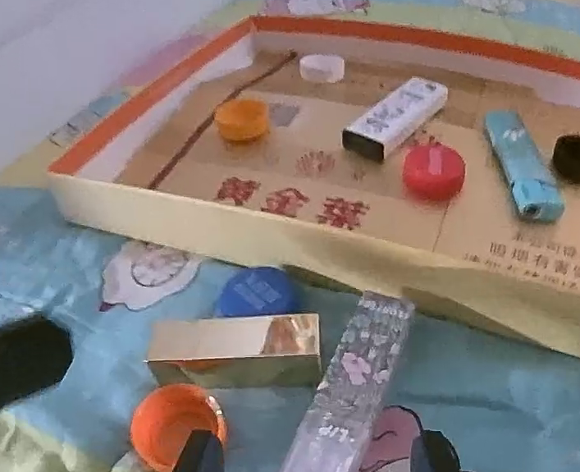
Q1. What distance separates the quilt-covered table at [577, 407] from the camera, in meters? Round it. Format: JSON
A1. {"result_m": 0.15}

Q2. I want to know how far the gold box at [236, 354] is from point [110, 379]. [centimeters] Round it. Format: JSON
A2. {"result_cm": 6}

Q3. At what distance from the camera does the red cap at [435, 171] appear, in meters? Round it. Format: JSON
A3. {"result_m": 0.23}

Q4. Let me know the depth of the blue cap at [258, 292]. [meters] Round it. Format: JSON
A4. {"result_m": 0.19}

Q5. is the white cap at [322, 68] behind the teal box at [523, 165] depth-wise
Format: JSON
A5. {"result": true}

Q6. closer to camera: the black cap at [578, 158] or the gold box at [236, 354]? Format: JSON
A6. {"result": "gold box"}

